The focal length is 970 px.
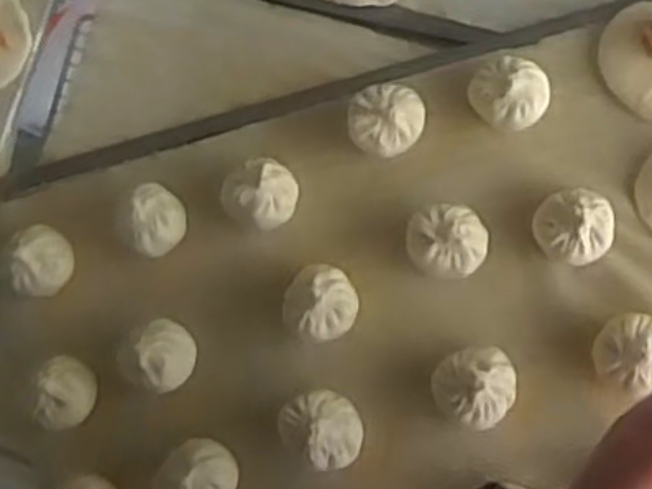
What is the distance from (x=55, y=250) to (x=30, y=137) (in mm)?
124

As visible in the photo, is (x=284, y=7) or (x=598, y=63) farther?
(x=284, y=7)

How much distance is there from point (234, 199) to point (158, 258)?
0.073 meters

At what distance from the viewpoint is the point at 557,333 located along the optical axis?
0.699 meters

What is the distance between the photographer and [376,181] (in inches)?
28.48

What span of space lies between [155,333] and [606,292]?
0.330 meters

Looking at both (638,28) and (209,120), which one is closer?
(638,28)

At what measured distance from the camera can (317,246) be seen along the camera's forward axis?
72.5cm

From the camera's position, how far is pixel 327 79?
2.520 ft

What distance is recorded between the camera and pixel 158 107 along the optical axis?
0.787 metres

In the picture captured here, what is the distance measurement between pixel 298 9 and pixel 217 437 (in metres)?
0.343

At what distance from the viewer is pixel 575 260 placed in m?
0.677

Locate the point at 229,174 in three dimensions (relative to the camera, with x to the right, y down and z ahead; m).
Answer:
(-0.074, -0.053, 0.741)

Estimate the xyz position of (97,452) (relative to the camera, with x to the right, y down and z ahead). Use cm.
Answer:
(-17.4, 15.9, 73.9)

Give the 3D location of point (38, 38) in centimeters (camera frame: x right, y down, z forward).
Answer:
(-23.8, -17.1, 80.2)

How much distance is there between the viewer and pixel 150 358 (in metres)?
0.704

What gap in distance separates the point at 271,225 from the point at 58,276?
0.172m

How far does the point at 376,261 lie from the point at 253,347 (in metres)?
0.113

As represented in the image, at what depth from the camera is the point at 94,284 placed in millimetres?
741

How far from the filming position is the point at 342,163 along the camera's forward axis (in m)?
0.732
